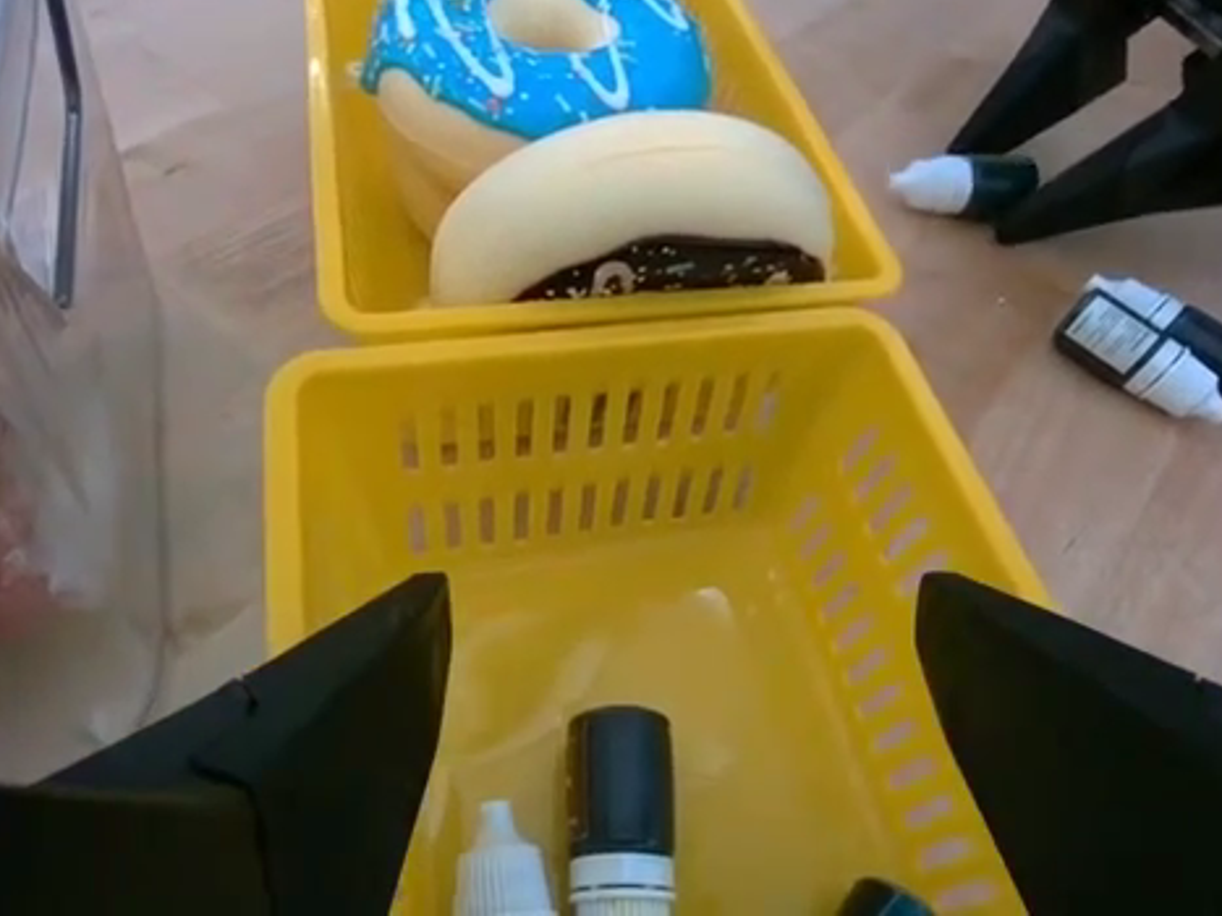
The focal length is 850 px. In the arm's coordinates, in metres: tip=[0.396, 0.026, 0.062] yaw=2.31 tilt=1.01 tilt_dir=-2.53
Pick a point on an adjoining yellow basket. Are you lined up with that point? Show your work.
Adjoining yellow basket: at (686, 488)
Where the gripper would land if it went straight down: (609, 731)
Offset right in the image: about 0.017 m
Offset up in the image: about 0.053 m
Image right, in the arm's axes = (cos(yaw), sin(yaw)) = (cos(2.31), sin(2.31)) = (-0.674, 0.739)
Image up, in the arm's axes = (-sin(yaw), cos(yaw)) = (-0.739, -0.674)
Move = offset right * image right + offset up * image up = 0.017 * (-0.674, 0.739) + 0.053 * (-0.739, -0.674) = (-0.051, -0.023) m
Goal = tip + move = (0.396, 0.026) + (-0.051, -0.023) = (0.345, 0.003) m
Distance to move = sqrt((-0.051)^2 + (-0.023)^2) = 0.056 m
Lined up (within 0.02 m)? 0.056 >= 0.02, so no
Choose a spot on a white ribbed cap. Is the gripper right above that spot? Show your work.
White ribbed cap: at (501, 867)
Where the gripper would land if it went straight down: (609, 731)
Offset right in the image: about -0.017 m
Offset up in the image: about -0.023 m
Image right, in the arm's axes = (cos(yaw), sin(yaw)) = (cos(2.31), sin(2.31)) = (-0.674, 0.739)
Image up, in the arm's axes = (-sin(yaw), cos(yaw)) = (-0.739, -0.674)
Move = offset right * image right + offset up * image up = -0.017 * (-0.674, 0.739) + (-0.023) * (-0.739, -0.674) = (0.028, 0.003) m
Goal = tip + move = (0.396, 0.026) + (0.028, 0.003) = (0.424, 0.029) m
Distance to move = sqrt(0.028^2 + 0.003^2) = 0.028 m
Lined up (within 0.02 m)? 0.028 >= 0.02, so no
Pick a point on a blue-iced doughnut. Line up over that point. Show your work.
Blue-iced doughnut: at (529, 90)
Where the gripper would land if it went straight down: (609, 731)
Offset right in the image: about -0.025 m
Offset up in the image: about 0.120 m
Image right, in the arm's axes = (cos(yaw), sin(yaw)) = (cos(2.31), sin(2.31)) = (-0.674, 0.739)
Image up, in the arm's axes = (-sin(yaw), cos(yaw)) = (-0.739, -0.674)
Move = offset right * image right + offset up * image up = -0.025 * (-0.674, 0.739) + 0.120 * (-0.739, -0.674) = (-0.072, -0.099) m
Goal = tip + move = (0.396, 0.026) + (-0.072, -0.099) = (0.324, -0.073) m
Distance to move = sqrt((-0.072)^2 + (-0.099)^2) = 0.122 m
Lined up before the move (within 0.02 m)? 0.122 >= 0.02, so no
